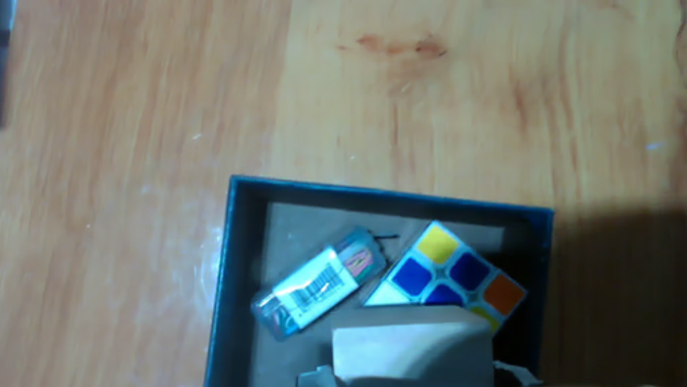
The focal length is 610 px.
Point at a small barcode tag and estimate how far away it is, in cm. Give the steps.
Location: (315, 288)
Edge pixels: (287, 309), (344, 266)
Apparent size = √((344 − 287)² + (309 − 266)²) = 71 px
True size ≈ 3.4 cm
Distance from the camera = focal length × true size / apparent size = 610 × 3.4 / 71 = 29.2 cm
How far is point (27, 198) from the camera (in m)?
0.359
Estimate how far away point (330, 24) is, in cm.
35.5
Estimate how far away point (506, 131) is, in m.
0.346
